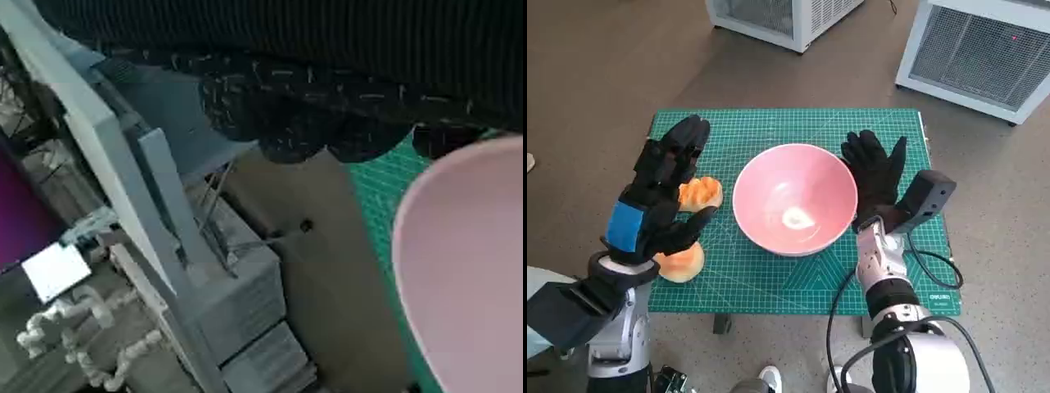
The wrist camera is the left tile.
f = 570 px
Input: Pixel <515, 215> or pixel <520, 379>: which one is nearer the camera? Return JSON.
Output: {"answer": "pixel <515, 215>"}
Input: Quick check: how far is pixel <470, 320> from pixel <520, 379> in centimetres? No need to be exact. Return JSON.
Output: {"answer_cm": 3}
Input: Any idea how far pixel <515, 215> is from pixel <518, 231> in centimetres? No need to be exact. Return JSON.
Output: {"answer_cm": 1}
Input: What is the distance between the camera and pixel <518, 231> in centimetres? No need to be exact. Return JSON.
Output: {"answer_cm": 19}
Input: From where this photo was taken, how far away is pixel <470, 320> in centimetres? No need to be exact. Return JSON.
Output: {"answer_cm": 22}
